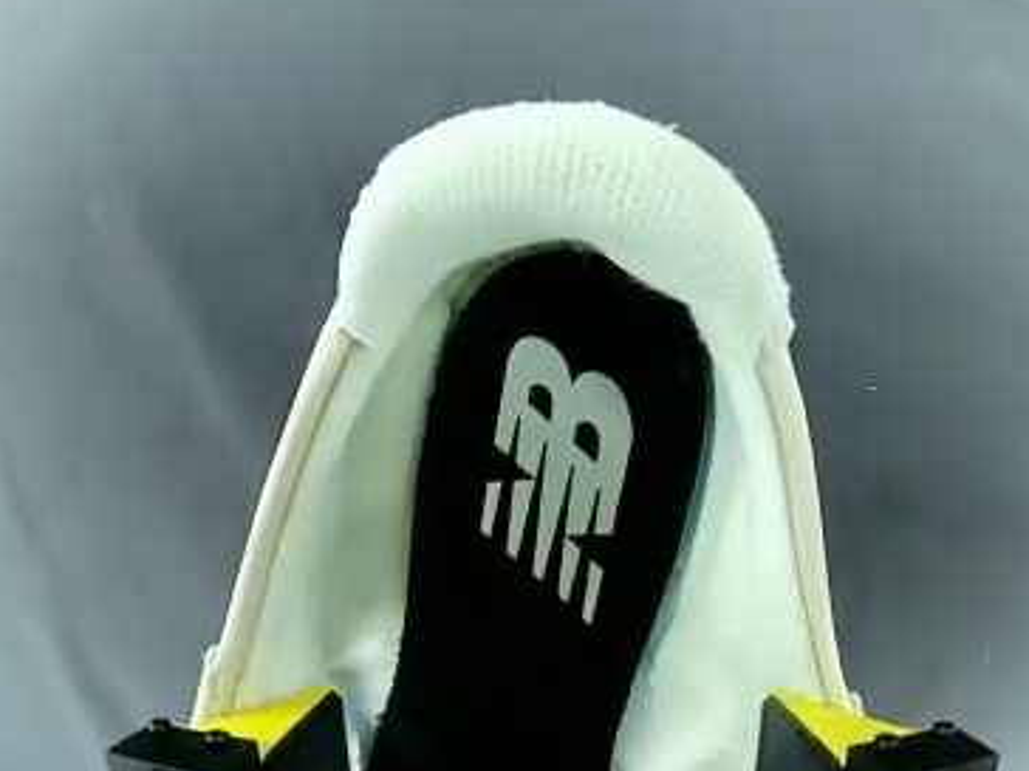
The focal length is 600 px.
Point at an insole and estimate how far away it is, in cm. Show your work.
Position in the image: (569, 405)
Opposite edges: (409, 579), (653, 626)
Span in the image = sqrt((653 - 409)**2 + (626 - 579)**2) = 248 px
True span ~ 5.5 cm
Depth = focal length * true span / span in the image = 600 * 5.5 / 248 = 13.3 cm
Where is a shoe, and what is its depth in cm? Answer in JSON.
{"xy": [538, 538], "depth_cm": 12.7}
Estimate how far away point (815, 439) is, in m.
0.17
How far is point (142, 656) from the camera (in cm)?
17.5
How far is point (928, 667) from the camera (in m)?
0.18
